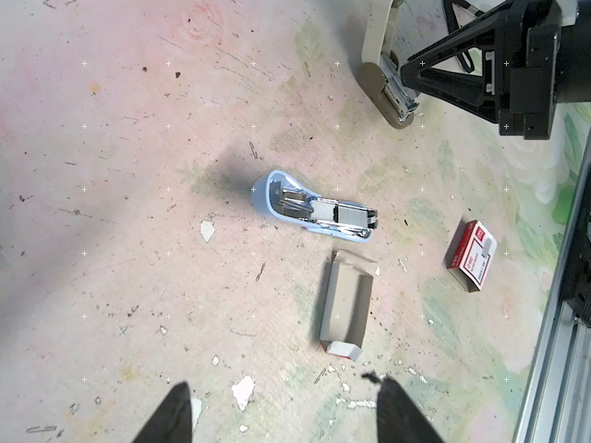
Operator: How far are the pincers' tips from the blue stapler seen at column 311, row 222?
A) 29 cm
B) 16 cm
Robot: B) 16 cm
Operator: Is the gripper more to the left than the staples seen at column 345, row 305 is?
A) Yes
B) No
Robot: A) Yes
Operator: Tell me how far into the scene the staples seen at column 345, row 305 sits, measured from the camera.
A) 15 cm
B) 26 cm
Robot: B) 26 cm
